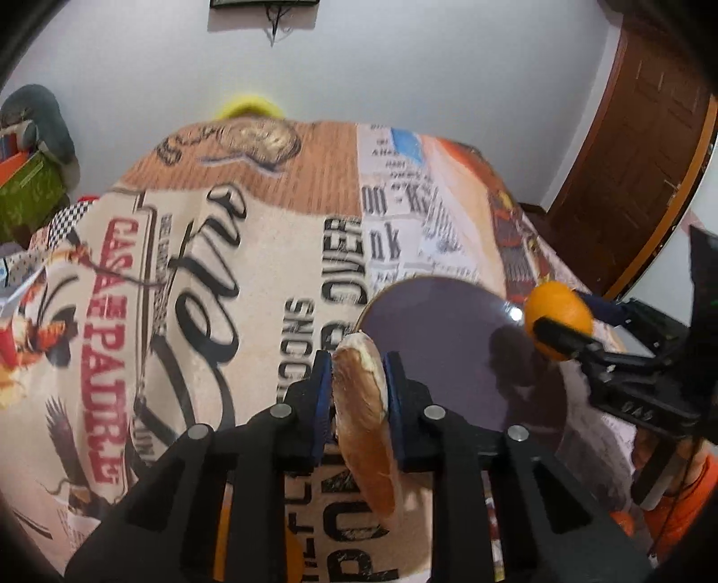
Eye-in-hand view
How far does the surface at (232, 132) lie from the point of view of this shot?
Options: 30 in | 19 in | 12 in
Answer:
12 in
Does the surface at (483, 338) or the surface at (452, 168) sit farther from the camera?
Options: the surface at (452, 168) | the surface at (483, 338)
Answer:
the surface at (452, 168)
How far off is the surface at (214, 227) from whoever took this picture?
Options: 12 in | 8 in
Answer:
8 in
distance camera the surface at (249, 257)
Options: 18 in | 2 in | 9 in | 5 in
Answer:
9 in
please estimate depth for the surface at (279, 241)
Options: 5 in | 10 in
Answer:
10 in
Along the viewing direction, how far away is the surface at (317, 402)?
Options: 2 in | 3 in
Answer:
3 in
